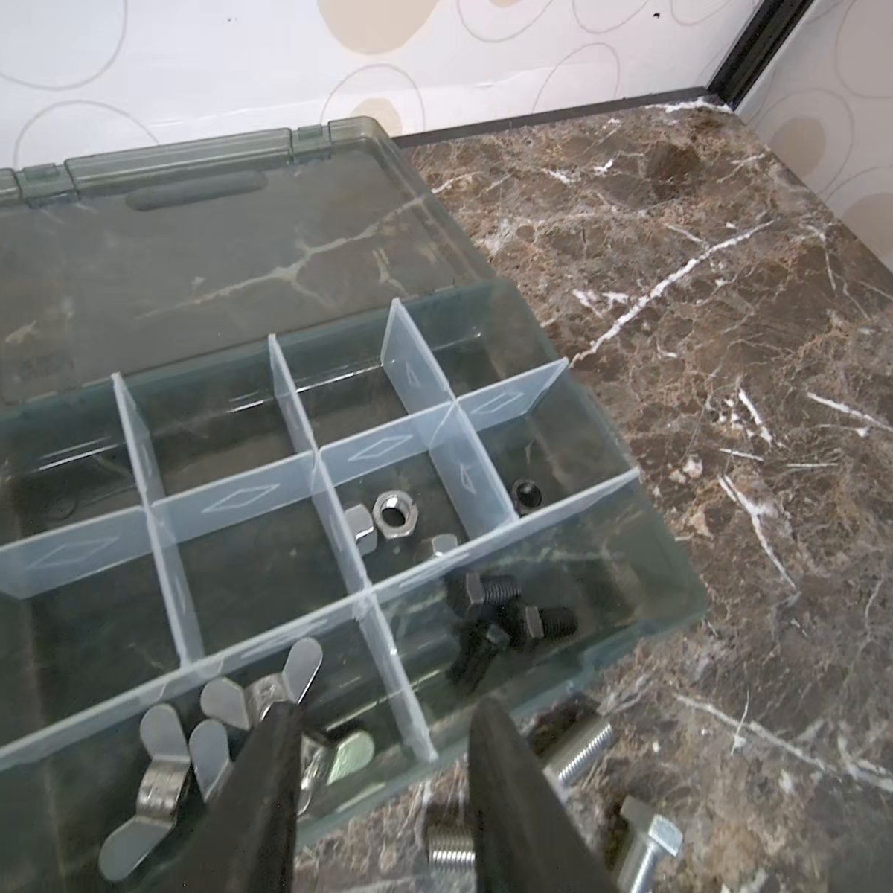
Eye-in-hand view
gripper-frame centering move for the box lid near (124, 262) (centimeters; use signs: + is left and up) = 17, 4
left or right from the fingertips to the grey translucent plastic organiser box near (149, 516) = left
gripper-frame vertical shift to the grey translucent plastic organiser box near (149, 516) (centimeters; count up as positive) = -3
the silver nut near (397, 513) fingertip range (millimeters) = 180
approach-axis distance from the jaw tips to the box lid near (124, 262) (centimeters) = 28
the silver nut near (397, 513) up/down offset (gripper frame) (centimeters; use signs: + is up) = -7
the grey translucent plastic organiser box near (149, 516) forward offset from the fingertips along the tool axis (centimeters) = 11
